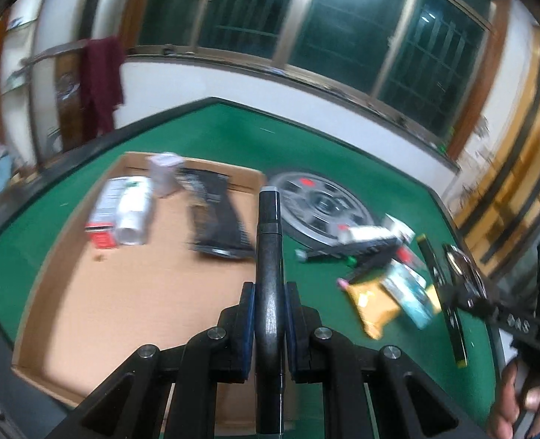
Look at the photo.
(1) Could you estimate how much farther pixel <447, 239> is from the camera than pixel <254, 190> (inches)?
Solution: Pixel <447, 239> is farther by 4.8 inches.
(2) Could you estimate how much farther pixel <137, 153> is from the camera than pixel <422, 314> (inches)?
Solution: Pixel <137, 153> is farther by 3.2 inches.
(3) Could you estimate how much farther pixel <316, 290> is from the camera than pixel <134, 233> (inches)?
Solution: Pixel <316, 290> is farther by 1.5 inches.
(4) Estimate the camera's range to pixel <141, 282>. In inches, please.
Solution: I'd say 7.0 inches.
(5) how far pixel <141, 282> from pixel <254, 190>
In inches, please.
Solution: It's about 7.7 inches.
